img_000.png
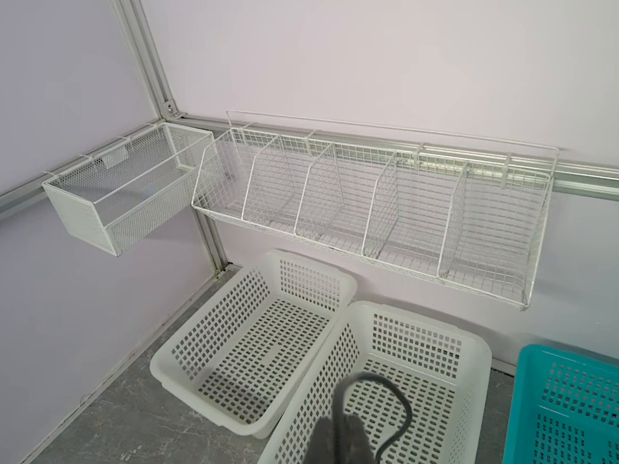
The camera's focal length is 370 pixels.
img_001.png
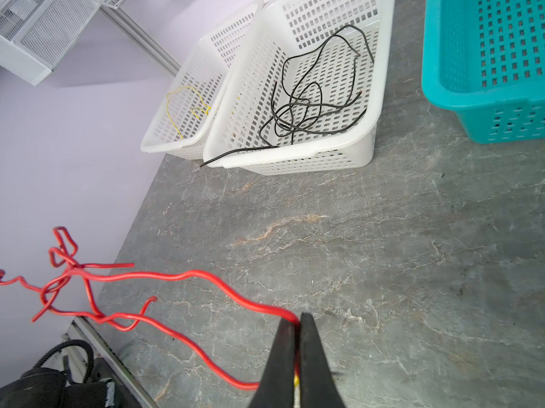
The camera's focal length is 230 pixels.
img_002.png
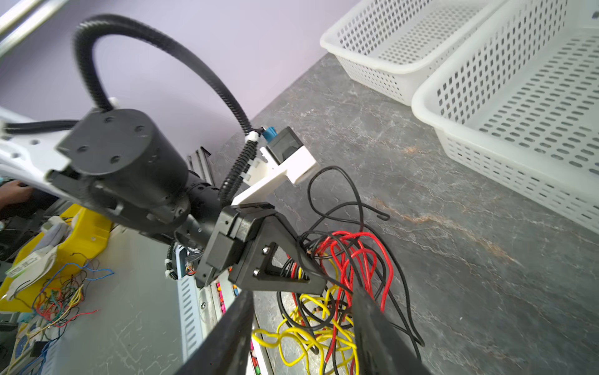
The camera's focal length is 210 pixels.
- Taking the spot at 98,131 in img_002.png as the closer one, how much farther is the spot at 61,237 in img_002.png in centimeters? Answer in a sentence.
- I'd say 42.9 centimeters.
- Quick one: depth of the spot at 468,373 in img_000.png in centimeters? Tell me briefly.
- Close to 62.9 centimeters.
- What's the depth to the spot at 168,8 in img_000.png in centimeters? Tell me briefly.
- Looks like 69.5 centimeters.
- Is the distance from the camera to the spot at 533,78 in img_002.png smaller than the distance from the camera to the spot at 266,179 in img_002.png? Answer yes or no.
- No.
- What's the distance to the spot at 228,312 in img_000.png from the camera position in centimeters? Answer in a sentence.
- The spot at 228,312 in img_000.png sits about 81.5 centimeters away.
